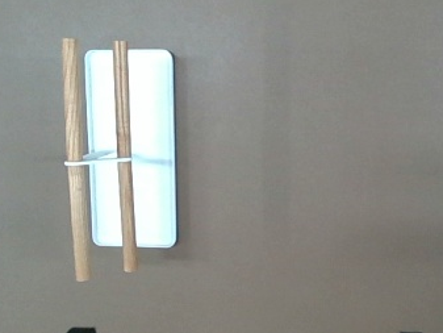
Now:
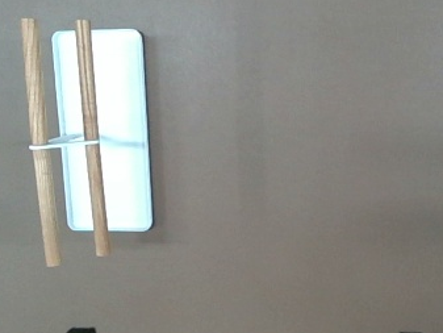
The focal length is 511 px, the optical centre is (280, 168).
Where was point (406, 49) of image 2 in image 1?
[431, 75]
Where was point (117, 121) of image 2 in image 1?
[147, 139]
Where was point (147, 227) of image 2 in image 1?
[172, 243]
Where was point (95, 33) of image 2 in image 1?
[130, 53]
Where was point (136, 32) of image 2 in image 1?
[167, 52]
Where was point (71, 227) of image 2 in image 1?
[96, 241]
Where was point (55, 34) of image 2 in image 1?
[89, 53]
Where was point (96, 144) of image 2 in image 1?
[128, 161]
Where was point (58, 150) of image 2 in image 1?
[88, 167]
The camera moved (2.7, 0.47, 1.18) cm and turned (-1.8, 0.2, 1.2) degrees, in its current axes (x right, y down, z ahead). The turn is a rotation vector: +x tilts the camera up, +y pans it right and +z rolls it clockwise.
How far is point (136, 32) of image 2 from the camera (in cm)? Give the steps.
Match in image 1: (167, 52)
Lens distortion: small
Corrected for the turn = (167, 52) rotated by (1.8, -0.2, -1.2) degrees = (162, 37)
Shift in x = 162 - 136 = 26 px
Pixels from centre = 162 - 280 = -118 px
Depth = (focal length * move right - pixels from centre * move ahead) / shift = (511 * 2.7 - (-118) * 1.18) / 26 = (1379.7 - (-139.24)) / 26 = 1518.94 / 26 = 58.4 cm
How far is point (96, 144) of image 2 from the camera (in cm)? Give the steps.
Match in image 1: (128, 161)
Lens distortion: small
Corrected for the turn = (128, 161) rotated by (1.8, -0.2, -1.2) degrees = (126, 148)
Shift in x = 126 - 96 = 30 px
Pixels from centre = 126 - 280 = -154 px
Depth = (focal length * move right - pixels from centre * move ahead) / shift = (511 * 2.7 - (-154) * 1.18) / 30 = (1379.7 - (-181.72)) / 30 = 1561.42 / 30 = 52.0 cm
